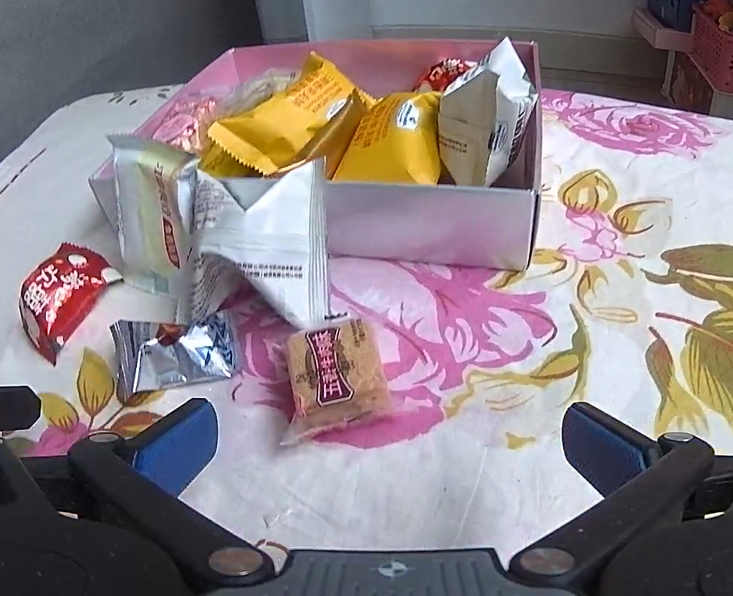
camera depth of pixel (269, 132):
28.8 centimeters.
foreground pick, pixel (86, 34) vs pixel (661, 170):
Pixel (661, 170).
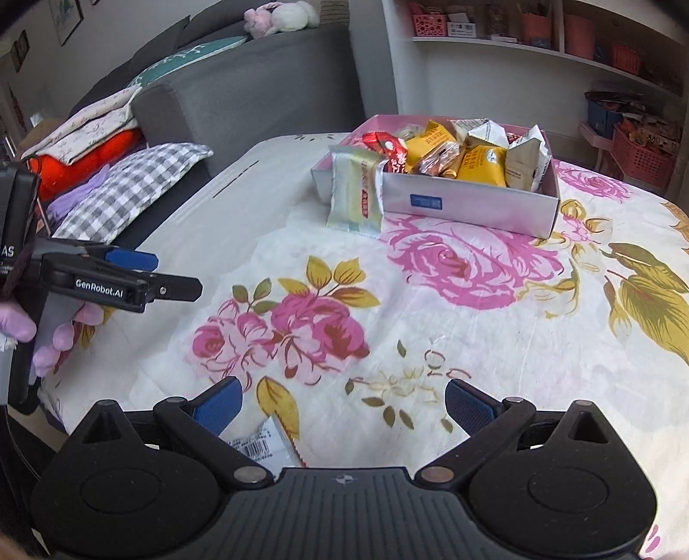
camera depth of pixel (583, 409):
7.1 centimeters.
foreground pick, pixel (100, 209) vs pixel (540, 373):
Pixel (540, 373).
